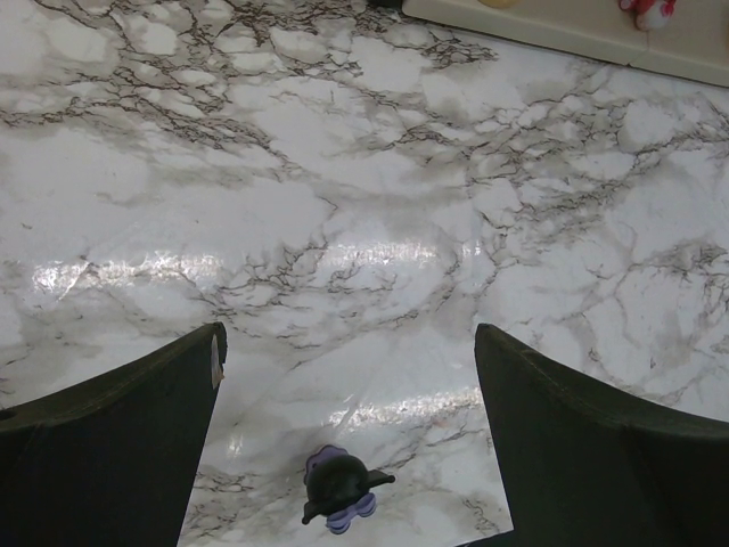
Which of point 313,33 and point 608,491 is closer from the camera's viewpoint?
point 608,491

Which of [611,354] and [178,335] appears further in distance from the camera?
[611,354]

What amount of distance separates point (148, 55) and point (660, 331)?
467 mm

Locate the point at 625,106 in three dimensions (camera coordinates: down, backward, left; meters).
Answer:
(-0.162, -0.413, -0.242)

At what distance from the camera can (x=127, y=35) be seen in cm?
27.6

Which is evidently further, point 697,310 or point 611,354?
point 697,310

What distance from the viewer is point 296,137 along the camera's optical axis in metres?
0.31

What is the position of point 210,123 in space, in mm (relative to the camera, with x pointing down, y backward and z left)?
(-101, -289, 102)

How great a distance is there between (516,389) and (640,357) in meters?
0.36

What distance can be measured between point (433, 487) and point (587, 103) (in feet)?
1.15

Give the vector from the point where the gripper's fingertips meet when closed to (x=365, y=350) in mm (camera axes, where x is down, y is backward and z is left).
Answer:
(31, -163, -5)

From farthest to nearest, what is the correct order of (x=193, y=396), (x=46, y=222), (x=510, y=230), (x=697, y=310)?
(x=697, y=310) → (x=510, y=230) → (x=46, y=222) → (x=193, y=396)

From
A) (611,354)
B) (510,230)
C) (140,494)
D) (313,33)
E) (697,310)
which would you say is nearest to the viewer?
(140,494)

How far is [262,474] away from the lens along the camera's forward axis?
0.28 m

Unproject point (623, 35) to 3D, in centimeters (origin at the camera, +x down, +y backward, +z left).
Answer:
(-21.1, -38.3, -22.2)

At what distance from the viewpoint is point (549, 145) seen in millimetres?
380

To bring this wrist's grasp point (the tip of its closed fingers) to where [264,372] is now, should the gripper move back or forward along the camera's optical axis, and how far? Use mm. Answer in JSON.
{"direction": "forward", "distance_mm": 139}

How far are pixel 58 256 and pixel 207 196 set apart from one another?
9.1 centimetres

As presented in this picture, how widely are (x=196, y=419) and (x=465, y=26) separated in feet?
1.15

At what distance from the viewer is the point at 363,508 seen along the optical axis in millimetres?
245

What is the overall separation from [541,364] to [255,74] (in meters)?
0.28

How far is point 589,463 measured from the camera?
72 millimetres

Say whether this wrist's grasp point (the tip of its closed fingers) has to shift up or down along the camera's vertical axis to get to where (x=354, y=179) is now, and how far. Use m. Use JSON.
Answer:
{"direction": "up", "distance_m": 0.090}

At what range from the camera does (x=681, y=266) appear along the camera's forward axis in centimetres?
42.1

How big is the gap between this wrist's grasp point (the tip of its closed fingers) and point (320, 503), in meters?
0.14

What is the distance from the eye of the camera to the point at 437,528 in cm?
32.0

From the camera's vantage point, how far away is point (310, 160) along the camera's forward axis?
1.013 feet
